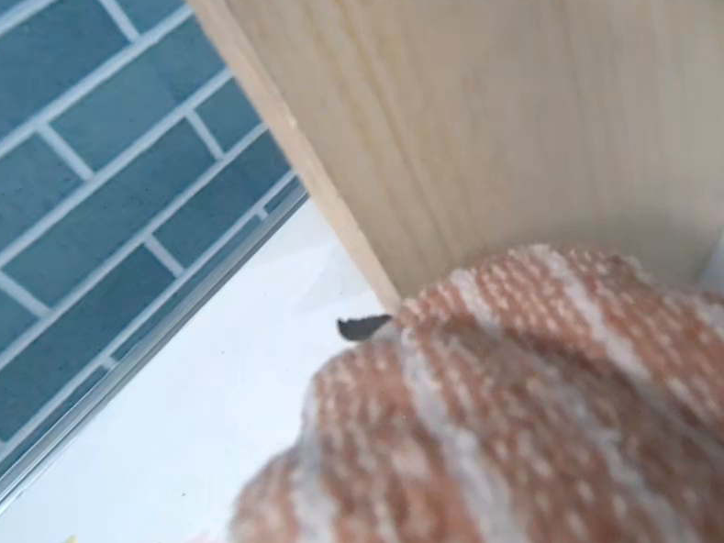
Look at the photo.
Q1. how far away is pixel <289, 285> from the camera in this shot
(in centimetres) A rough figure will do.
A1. approximately 34 centimetres

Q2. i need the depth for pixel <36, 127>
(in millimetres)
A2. approximately 344 millimetres

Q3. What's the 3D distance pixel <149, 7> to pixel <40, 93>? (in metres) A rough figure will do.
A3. approximately 0.06 metres

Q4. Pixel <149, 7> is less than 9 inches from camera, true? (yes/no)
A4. no

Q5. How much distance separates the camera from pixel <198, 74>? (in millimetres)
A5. approximately 371 millimetres

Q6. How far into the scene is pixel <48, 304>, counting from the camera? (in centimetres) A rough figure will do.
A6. approximately 38 centimetres

